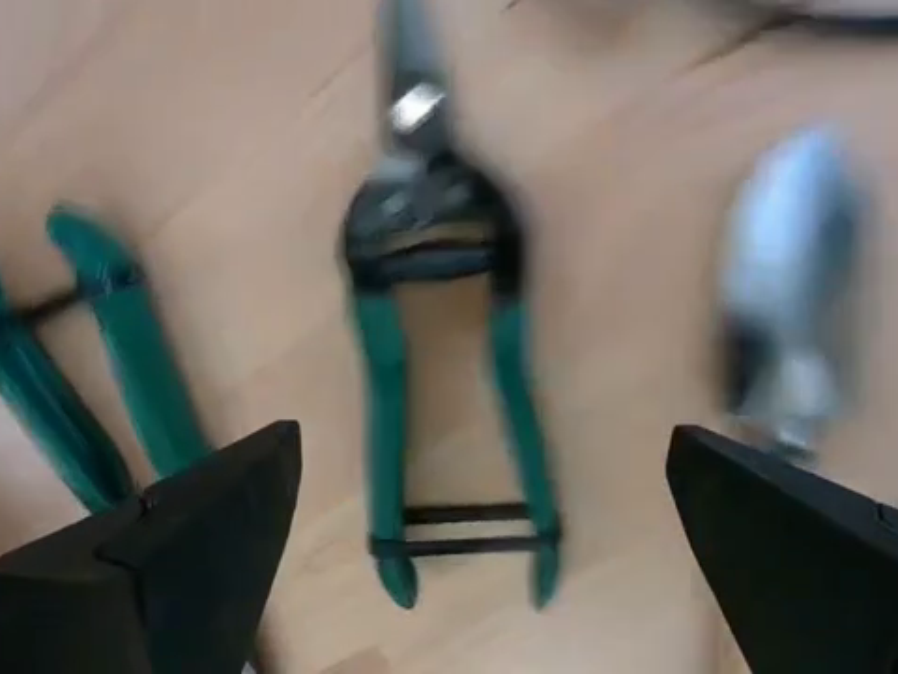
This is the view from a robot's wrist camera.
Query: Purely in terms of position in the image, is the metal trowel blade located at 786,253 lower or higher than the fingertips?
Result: higher
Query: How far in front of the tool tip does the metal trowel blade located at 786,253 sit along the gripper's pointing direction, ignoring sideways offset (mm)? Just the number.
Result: 39
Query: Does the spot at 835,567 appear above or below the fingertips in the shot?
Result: below
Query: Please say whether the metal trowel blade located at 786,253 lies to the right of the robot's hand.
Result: yes
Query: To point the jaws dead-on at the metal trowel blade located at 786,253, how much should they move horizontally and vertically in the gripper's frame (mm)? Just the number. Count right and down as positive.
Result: 71, -28
